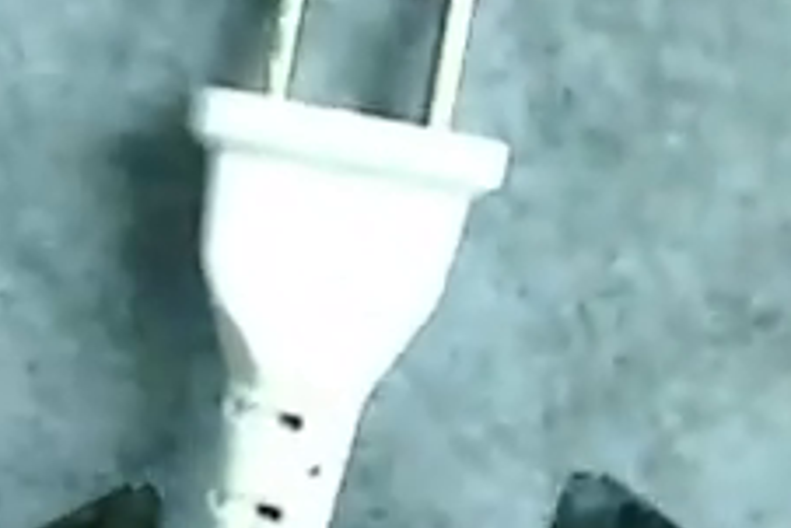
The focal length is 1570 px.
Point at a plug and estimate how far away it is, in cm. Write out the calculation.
Location: (337, 208)
Edge pixels: (209, 197), (437, 305)
Span in pixels = √((437 - 209)² + (305 - 197)²) = 252 px
True span ≈ 1.8 cm
Distance = focal length · true span / span in pixels = 1570 · 1.8 / 252 = 11.2 cm
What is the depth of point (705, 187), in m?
0.13
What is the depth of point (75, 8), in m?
0.12
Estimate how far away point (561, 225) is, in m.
0.13
